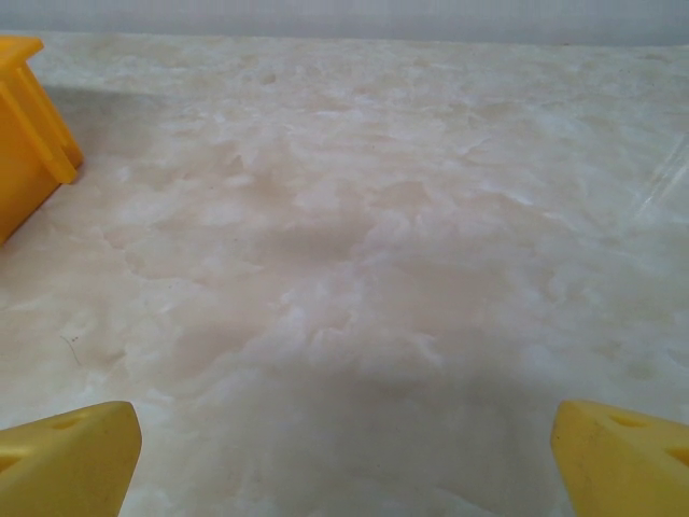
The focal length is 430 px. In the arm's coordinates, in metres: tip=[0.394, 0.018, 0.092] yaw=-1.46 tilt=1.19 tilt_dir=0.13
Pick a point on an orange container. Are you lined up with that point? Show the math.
Orange container: at (41, 156)
Where the gripper would land if it went straight down: (354, 509)
Offset right in the picture ≈ -0.185 m
Offset up in the picture ≈ 0.182 m
Picture right, in the arm's axes = (cos(yaw), sin(yaw)) = (cos(-1.46), sin(-1.46)) = (0.111, -0.994)
Picture up, in the arm's axes = (-sin(yaw), cos(yaw)) = (0.994, 0.111)
Move = offset right × picture right + offset up × picture up = -0.185 × (0.111, -0.994) + 0.182 × (0.994, 0.111) = (0.160, 0.204) m
Goal = tip + move = (0.394, 0.018) + (0.160, 0.204) = (0.554, 0.222) m
Length of the move = √(0.160² + 0.204²) = 0.259 m
Lined up (within 0.02 m)? 0.259 ≥ 0.02, so no
